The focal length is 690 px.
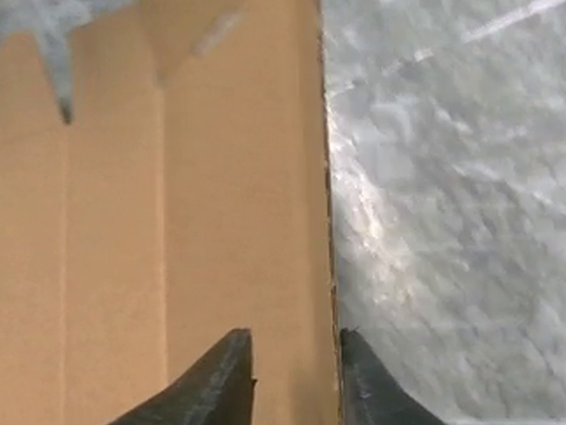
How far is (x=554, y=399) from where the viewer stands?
271 millimetres

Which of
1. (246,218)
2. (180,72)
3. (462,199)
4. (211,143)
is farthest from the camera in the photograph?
(462,199)

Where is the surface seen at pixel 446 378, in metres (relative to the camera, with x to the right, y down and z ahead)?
(0.068, 0.069, 0.279)

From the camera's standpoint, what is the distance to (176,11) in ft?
0.825

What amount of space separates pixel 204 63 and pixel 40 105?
120mm

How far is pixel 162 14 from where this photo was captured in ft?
0.855

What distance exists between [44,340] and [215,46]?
145 millimetres

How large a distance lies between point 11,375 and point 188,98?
14.1cm

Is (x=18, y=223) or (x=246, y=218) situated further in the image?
(x=18, y=223)

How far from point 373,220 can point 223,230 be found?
99 mm

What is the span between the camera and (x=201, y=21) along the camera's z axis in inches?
9.44

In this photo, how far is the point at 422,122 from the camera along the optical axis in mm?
316

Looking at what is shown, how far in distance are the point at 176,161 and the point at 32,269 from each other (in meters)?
0.092

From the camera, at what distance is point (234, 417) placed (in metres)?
0.114

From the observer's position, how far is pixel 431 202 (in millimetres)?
304

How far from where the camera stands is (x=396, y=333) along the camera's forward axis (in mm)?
288

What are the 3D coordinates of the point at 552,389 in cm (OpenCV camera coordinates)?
(11.1, 7.3, 27.2)

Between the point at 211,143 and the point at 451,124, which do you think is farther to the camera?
the point at 451,124

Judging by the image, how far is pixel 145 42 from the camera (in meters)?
0.279

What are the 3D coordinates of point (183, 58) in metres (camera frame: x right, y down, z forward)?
(-0.036, -0.055, 0.255)

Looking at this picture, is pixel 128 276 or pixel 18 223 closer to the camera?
pixel 128 276

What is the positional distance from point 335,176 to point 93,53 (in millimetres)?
120

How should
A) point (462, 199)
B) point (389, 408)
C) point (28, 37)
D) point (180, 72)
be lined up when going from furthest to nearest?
point (28, 37) > point (462, 199) > point (180, 72) > point (389, 408)
